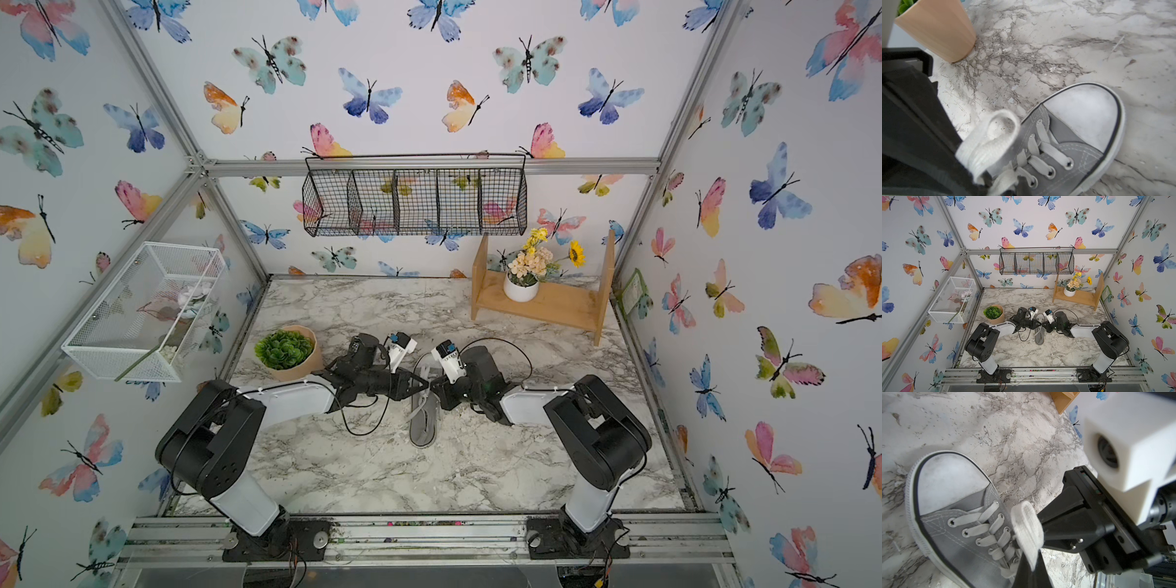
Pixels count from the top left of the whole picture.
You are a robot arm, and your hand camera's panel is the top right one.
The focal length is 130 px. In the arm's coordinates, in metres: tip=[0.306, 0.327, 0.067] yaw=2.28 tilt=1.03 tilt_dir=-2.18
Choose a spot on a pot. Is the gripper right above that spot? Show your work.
Pot: at (940, 29)
Spot straight below the gripper: (1013, 186)
Error right in the image ≈ -0.152 m
Error up in the image ≈ 0.254 m
Image right, in the arm's axes = (cos(yaw), sin(yaw)) = (cos(2.28), sin(2.28)) = (-0.651, 0.759)
Image up, in the arm's axes = (-sin(yaw), cos(yaw)) = (-0.759, -0.651)
Move = error right × image right + error up × image up = -0.152 × (-0.651, 0.759) + 0.254 × (-0.759, -0.651) = (-0.094, -0.281) m
Target = tip + move = (0.306, 0.327) + (-0.094, -0.281) = (0.212, 0.046) m
Length of the move = √((-0.094)² + (-0.281)²) = 0.296 m
Lined up (within 0.02 m)? 0.296 ≥ 0.02, so no
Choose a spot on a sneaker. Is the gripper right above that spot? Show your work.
Sneaker: at (1076, 138)
Spot straight below the gripper: (1013, 186)
Error right in the image ≈ 0.050 m
Error up in the image ≈ 0.034 m
Image right, in the arm's axes = (cos(yaw), sin(yaw)) = (cos(2.28), sin(2.28)) = (-0.651, 0.759)
Image up, in the arm's axes = (-sin(yaw), cos(yaw)) = (-0.759, -0.651)
Move = error right × image right + error up × image up = 0.050 × (-0.651, 0.759) + 0.034 × (-0.759, -0.651) = (-0.058, 0.016) m
Target = tip + move = (0.306, 0.327) + (-0.058, 0.016) = (0.248, 0.343) m
Length of the move = √((-0.058)² + 0.016²) = 0.060 m
Lined up (within 0.02 m)? 0.060 ≥ 0.02, so no
